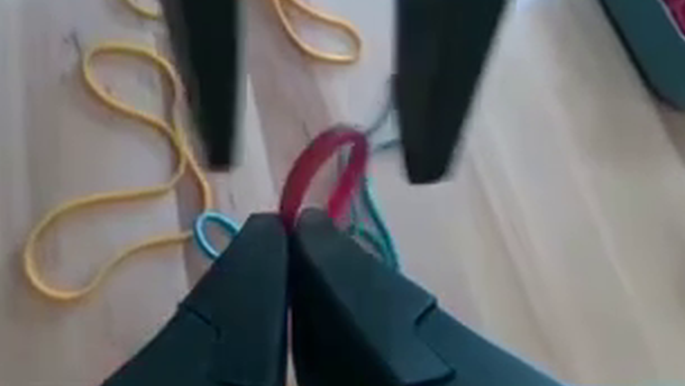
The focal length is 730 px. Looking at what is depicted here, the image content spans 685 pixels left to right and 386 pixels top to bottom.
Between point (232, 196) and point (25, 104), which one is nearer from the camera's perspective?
point (25, 104)

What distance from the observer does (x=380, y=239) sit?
12.91 inches

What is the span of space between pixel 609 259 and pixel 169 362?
1.177 ft

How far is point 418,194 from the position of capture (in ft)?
1.151

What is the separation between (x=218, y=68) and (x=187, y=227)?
18.7 cm

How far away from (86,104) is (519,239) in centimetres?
21.2

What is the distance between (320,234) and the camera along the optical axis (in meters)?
0.096

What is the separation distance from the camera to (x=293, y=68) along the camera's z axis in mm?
352

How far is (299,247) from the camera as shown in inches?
3.58

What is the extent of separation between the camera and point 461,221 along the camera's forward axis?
0.356 metres

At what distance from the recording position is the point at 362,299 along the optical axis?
78 millimetres

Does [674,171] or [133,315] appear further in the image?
[674,171]

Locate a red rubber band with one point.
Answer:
(322, 171)

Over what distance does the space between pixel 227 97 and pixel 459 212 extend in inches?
10.23

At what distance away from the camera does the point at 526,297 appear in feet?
1.156

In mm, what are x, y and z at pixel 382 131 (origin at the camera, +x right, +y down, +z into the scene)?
(18, -30, 359)

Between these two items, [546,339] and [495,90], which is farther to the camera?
[495,90]

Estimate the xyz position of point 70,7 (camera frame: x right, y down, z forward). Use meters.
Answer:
(-0.121, -0.083, 0.306)
